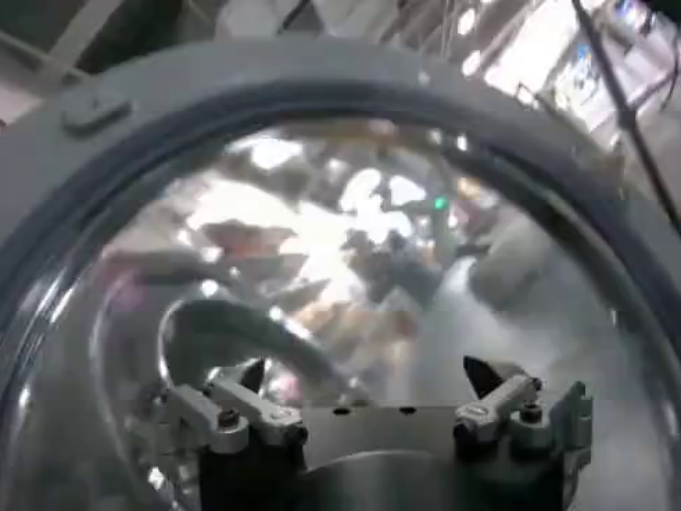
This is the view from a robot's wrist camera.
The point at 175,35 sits 15 ft from the camera.
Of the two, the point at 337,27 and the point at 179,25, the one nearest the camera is the point at 179,25.
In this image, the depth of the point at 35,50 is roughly 11 ft.
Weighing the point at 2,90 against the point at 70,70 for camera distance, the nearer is the point at 2,90.
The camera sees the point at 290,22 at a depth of 18 ft.
